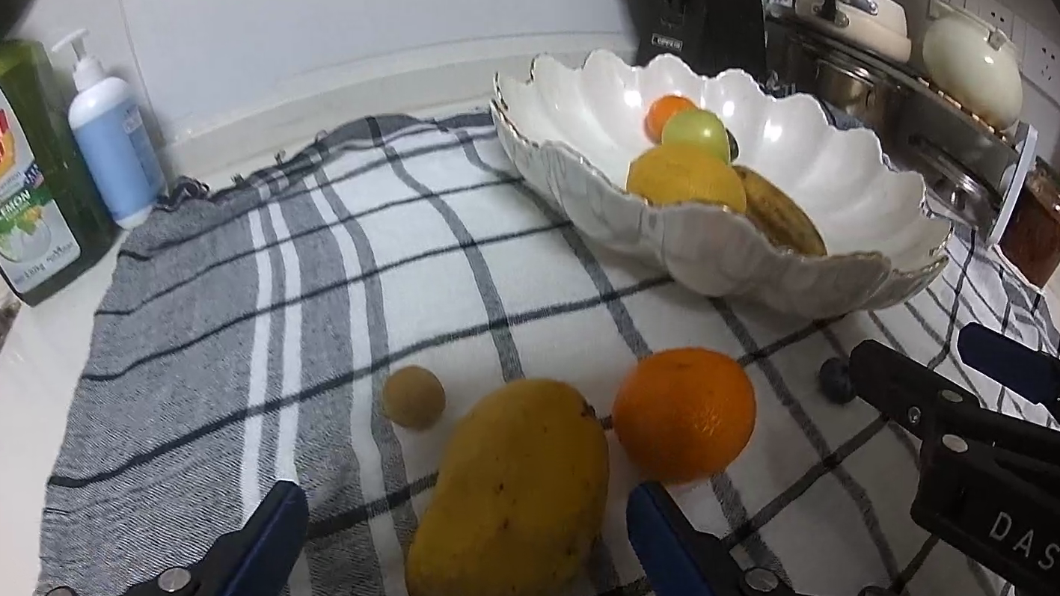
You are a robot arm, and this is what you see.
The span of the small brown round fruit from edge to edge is 0.02 metres.
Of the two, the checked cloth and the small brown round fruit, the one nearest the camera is the small brown round fruit.
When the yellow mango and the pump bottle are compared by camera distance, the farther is the pump bottle.
